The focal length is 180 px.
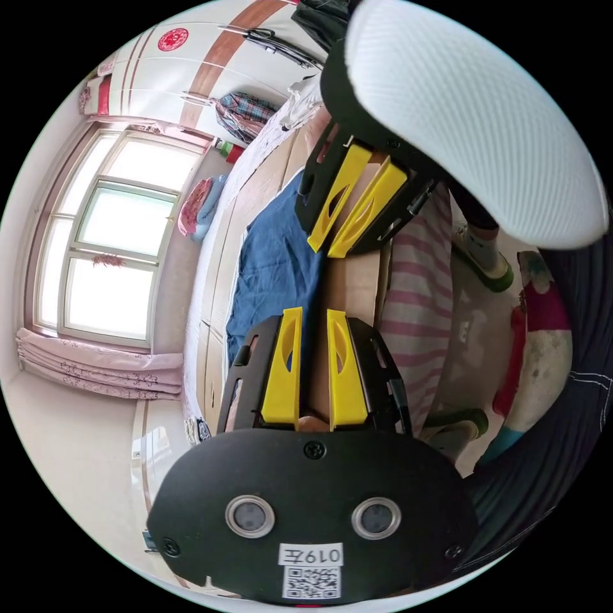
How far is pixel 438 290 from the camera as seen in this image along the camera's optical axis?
33.2cm

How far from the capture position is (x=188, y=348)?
2.14 m

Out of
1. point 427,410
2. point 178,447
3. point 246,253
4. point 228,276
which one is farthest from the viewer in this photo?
point 178,447

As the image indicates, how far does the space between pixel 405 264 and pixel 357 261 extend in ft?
0.26

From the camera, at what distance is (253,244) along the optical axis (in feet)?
1.68

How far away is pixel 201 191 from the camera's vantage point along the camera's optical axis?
200.9cm

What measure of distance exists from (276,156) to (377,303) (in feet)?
2.64

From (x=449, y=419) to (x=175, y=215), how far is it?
4.19 m

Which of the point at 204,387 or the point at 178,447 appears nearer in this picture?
the point at 204,387

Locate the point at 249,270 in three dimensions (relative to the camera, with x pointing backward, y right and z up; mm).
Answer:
(-527, -185, 126)

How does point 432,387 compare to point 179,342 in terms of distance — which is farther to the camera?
point 179,342

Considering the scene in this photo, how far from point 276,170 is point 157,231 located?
11.304 ft

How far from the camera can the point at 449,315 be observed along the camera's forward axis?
1.266ft

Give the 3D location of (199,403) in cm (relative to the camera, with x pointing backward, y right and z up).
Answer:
(-121.6, -91.3, -76.2)

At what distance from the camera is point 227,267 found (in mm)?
874

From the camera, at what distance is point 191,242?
8.594 ft

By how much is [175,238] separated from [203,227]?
886mm

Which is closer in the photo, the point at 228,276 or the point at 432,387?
the point at 432,387

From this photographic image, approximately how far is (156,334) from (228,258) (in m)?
2.77

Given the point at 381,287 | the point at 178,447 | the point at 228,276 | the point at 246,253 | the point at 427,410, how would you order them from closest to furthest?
the point at 381,287 < the point at 427,410 < the point at 246,253 < the point at 228,276 < the point at 178,447

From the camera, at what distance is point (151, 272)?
8.174 ft

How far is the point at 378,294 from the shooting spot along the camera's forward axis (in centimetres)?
25.0

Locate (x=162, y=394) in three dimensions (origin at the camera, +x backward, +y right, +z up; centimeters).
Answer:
(-229.9, -255.6, -145.2)
